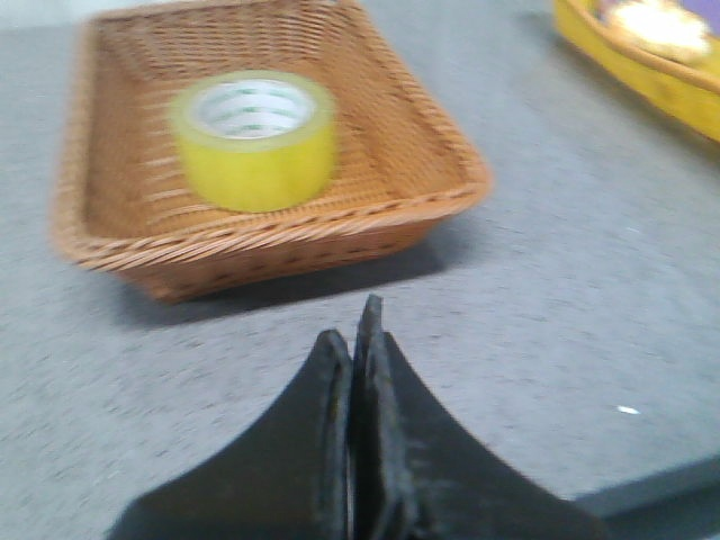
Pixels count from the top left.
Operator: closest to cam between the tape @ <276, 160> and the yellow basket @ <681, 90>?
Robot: Should be the tape.
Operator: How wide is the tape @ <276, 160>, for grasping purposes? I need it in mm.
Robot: 103 millimetres, roughly.
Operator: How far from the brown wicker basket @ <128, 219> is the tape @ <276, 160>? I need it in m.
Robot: approx 0.101 metres
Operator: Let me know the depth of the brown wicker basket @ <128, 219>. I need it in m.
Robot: 0.351 metres from the camera.
